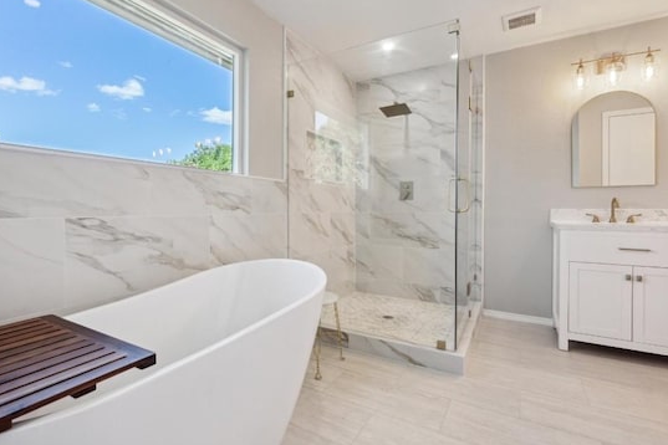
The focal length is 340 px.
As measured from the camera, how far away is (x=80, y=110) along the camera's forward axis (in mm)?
1424

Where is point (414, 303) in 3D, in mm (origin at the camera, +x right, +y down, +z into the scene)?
(721, 738, 3122)

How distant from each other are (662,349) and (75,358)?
9.90 feet

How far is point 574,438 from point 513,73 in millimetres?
2723

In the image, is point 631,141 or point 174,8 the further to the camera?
point 631,141

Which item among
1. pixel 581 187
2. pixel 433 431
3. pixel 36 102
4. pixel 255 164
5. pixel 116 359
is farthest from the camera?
pixel 581 187

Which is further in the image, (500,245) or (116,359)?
(500,245)

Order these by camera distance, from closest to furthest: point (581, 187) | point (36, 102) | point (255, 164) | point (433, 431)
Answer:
point (36, 102) < point (433, 431) < point (255, 164) < point (581, 187)

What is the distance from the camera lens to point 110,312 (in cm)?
123

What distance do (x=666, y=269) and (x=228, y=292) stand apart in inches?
102

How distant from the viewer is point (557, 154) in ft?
9.52

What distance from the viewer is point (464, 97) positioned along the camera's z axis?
279 cm

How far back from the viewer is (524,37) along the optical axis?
2.83 m

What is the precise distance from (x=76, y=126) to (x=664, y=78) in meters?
3.77

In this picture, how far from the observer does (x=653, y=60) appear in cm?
259

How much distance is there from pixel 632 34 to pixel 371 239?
256cm

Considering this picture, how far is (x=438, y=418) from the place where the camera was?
1657mm

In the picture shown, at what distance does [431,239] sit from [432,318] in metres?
0.72

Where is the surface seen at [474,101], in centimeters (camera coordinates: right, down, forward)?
(123, -108, 305)

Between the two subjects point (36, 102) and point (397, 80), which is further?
point (397, 80)

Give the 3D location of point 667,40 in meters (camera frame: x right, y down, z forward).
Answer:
(2.40, -1.32, 2.57)

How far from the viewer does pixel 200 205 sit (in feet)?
6.16

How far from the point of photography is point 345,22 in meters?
2.56
